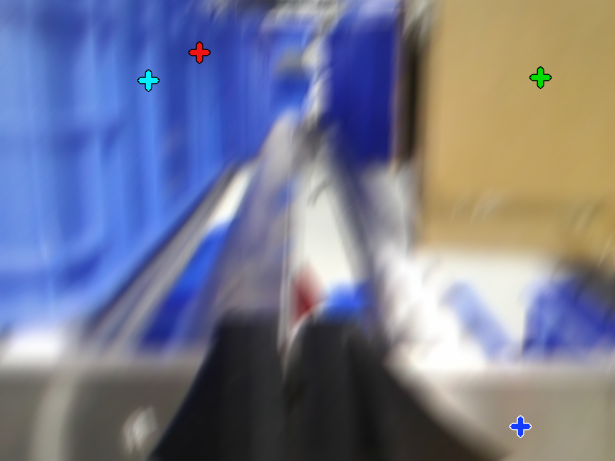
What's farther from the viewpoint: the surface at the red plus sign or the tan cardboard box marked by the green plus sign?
surface at the red plus sign

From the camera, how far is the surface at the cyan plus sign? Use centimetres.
33.3

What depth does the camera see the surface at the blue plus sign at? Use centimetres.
21.1

